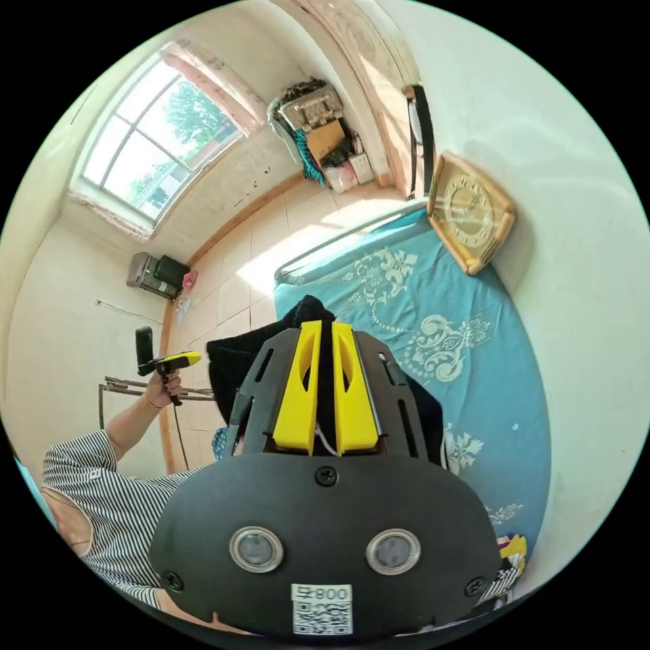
estimated depth of the spot at (194,297): 280.6 cm.
the blue bed cover at pixel (474,352) z-depth: 62.2 cm.
the spot at (468,429) camera depth: 55.7 cm.
the spot at (448,200) camera depth: 64.9 cm.
the spot at (453,439) camera range: 57.0 cm.
